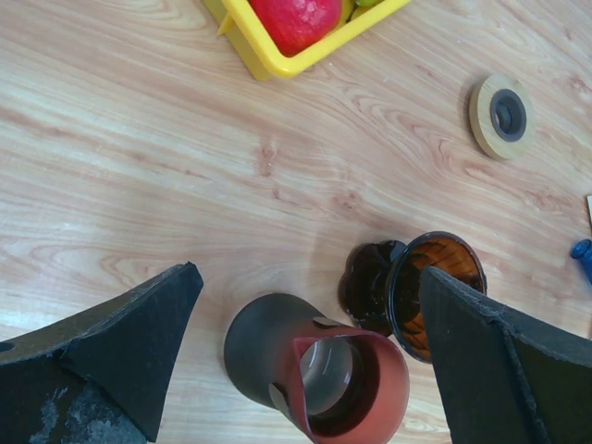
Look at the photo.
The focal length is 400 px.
the amber dripper seen at column 426, row 253 range from camera: 345 mm
measured distance the amber dripper seen at column 426, row 253 to the spot at pixel column 476, row 30: 304 mm
closer one (the spot at pixel column 473, row 391, the spot at pixel column 111, row 238): The spot at pixel column 473, row 391
dist the spot at pixel column 473, row 391 to the spot at pixel column 111, row 238: 266 mm
camera distance the spot at pixel column 536, row 114 minus the spot at pixel column 307, row 296: 153 mm
range to the spot at pixel column 482, row 111: 434 mm
